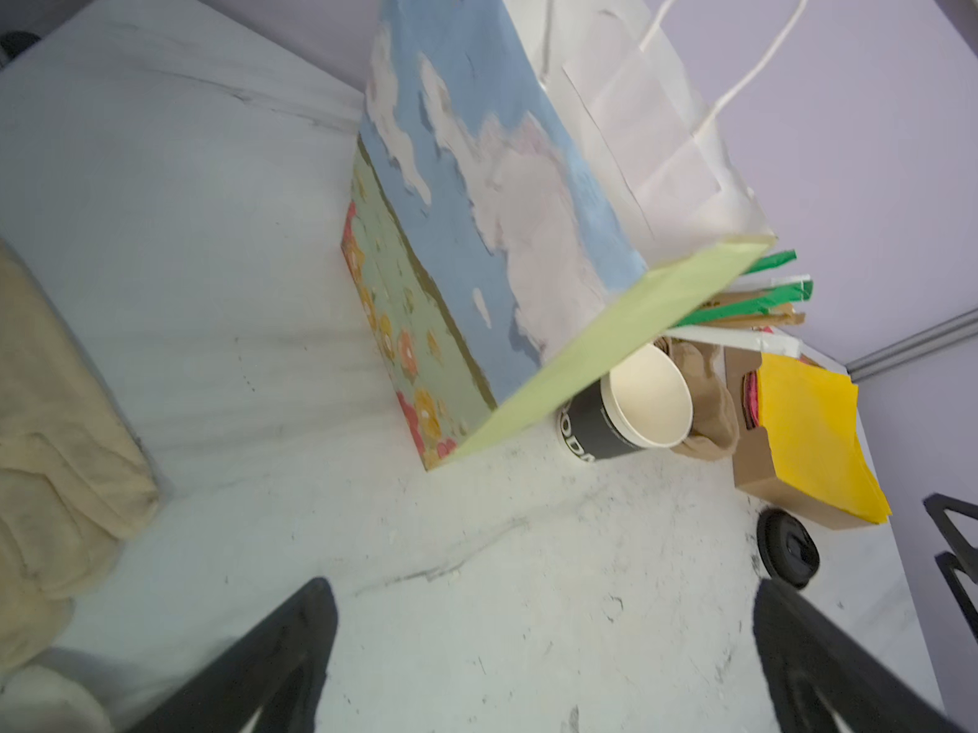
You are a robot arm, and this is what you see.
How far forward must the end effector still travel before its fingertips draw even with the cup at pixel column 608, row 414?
8.9 inches
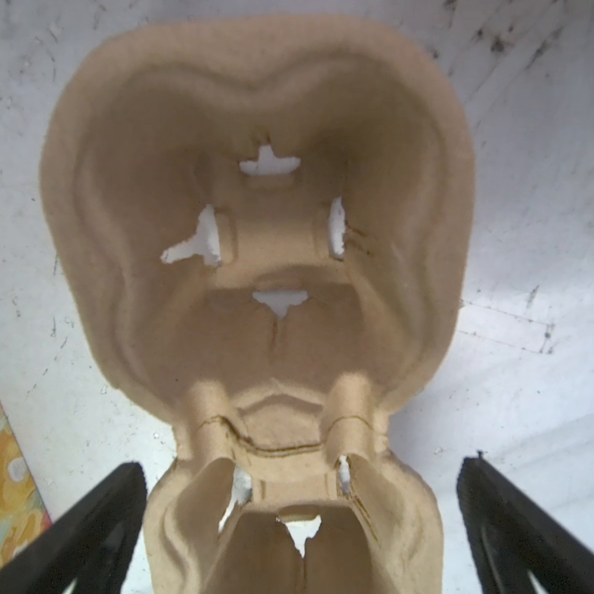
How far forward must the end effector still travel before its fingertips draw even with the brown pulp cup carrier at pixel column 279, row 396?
0.7 inches
